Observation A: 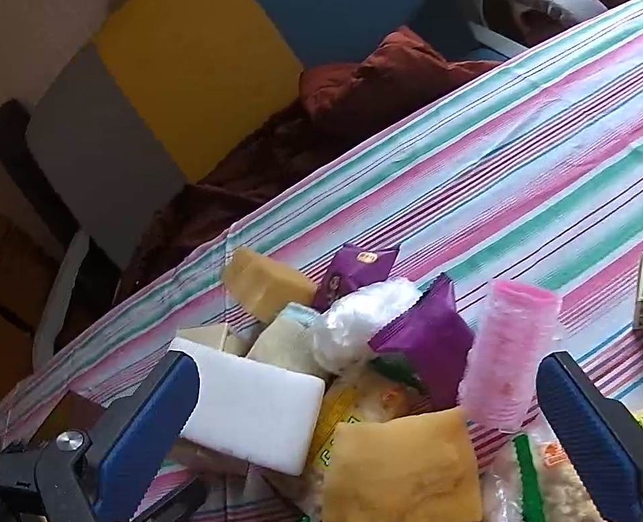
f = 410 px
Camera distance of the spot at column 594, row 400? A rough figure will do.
0.08 metres
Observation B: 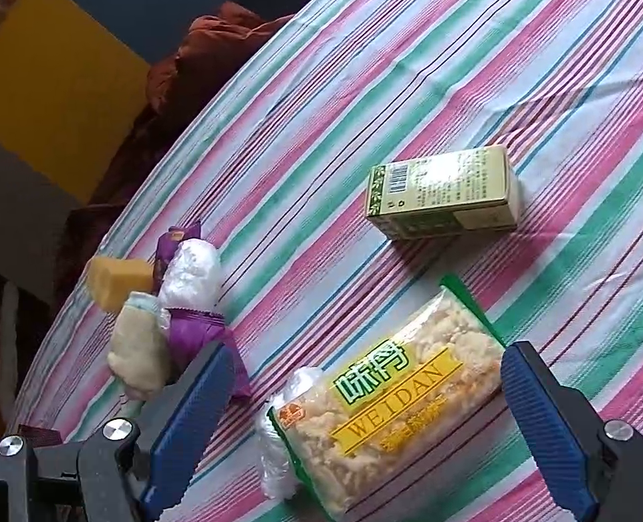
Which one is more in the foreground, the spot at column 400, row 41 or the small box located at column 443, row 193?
the small box located at column 443, row 193
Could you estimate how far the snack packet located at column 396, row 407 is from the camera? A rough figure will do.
0.15 metres
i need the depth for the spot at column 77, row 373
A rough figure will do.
0.41 metres
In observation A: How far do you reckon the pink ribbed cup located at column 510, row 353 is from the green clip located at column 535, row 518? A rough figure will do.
0.07 metres
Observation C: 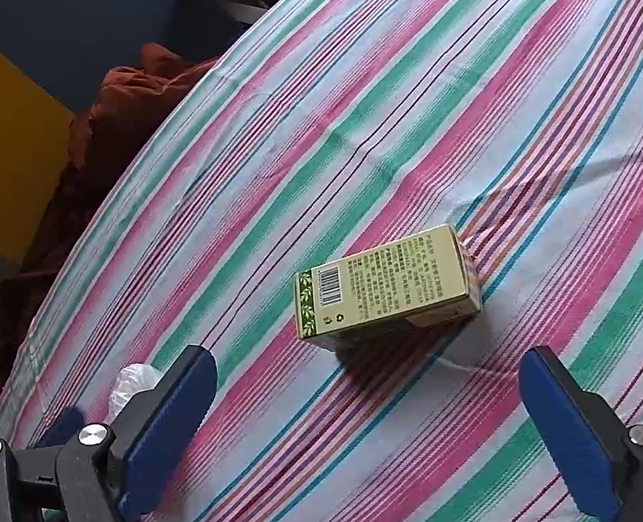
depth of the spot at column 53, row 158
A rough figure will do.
0.73 metres
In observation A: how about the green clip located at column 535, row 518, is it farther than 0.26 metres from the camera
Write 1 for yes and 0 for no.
0
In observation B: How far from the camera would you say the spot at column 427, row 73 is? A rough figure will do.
0.25 metres
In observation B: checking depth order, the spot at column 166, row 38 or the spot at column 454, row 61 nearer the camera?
the spot at column 454, row 61
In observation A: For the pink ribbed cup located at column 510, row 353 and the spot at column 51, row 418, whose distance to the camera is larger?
the spot at column 51, row 418
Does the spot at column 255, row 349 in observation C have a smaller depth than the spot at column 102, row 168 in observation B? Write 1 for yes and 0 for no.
1
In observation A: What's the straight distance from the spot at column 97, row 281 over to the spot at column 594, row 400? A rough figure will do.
1.30 metres
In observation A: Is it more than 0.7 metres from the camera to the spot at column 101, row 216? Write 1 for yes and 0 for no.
1
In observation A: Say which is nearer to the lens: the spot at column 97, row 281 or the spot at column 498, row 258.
the spot at column 498, row 258
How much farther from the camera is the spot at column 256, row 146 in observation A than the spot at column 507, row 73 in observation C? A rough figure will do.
0.61 metres
